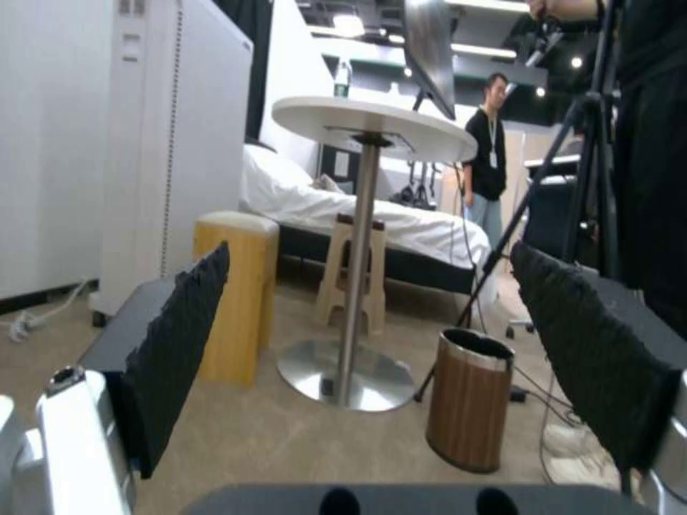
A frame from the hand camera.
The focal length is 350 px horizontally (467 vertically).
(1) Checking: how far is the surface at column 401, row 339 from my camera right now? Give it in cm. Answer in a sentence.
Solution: From the lens, the surface at column 401, row 339 is about 189.4 centimetres away.
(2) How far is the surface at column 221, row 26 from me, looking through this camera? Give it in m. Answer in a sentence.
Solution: The camera sees the surface at column 221, row 26 at a depth of 1.422 metres.
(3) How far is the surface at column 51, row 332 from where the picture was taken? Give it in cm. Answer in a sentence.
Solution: The camera sees the surface at column 51, row 332 at a depth of 124.3 centimetres.
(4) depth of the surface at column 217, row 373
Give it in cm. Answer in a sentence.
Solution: The depth of the surface at column 217, row 373 is 115.0 centimetres.
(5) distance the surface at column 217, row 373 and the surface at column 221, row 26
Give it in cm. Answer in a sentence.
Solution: The surface at column 217, row 373 and the surface at column 221, row 26 sit about 104.1 centimetres from each other.
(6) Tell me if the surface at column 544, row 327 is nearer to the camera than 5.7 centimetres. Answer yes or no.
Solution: No.
